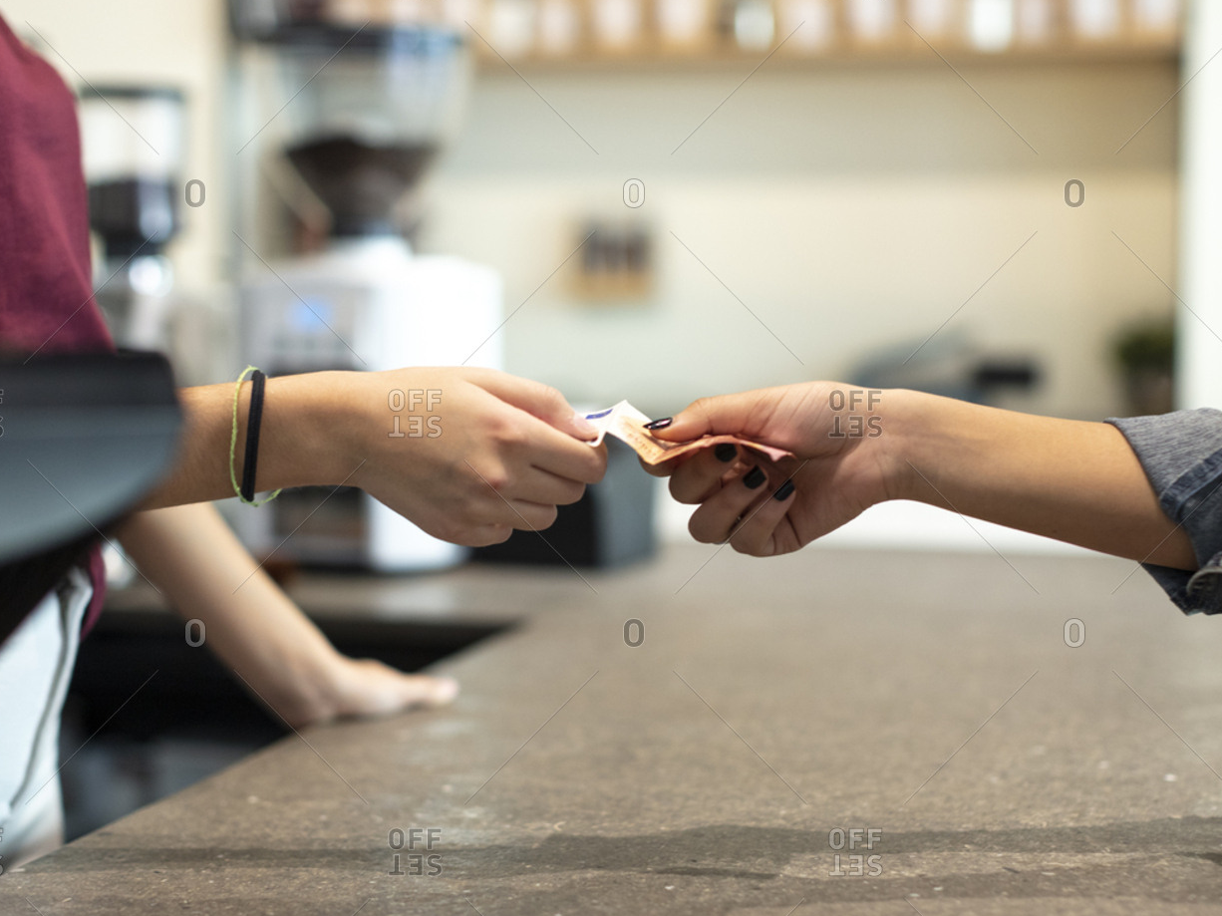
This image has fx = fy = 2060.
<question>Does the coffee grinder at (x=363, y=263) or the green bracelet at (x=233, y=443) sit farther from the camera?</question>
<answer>coffee grinder</answer>
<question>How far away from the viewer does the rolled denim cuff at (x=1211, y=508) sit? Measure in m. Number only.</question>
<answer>1.103</answer>
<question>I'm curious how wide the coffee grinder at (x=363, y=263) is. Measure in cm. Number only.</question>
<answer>25.2</answer>
